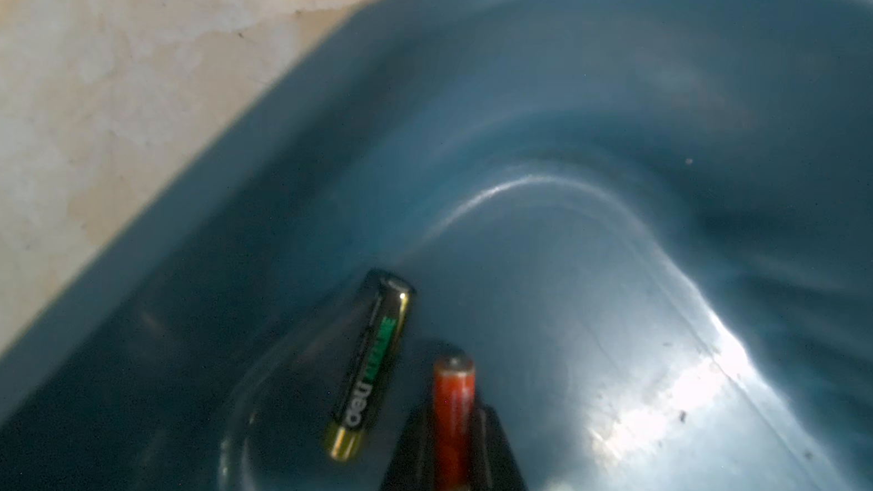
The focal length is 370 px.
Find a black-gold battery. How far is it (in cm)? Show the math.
Pixel: (373, 359)
Edges: (350, 363), (389, 373)
Size in the image = √((389 - 350)² + (373 - 363)²) = 40 px
Actual size ≈ 1.0 cm
Depth = focal length × actual size / size in the image = 370 × 1.0 / 40 = 9.2 cm
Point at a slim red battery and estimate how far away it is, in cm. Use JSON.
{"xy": [455, 368], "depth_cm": 9.1}
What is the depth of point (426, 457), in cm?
8.0
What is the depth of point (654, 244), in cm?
9.5
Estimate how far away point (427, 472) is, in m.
0.08
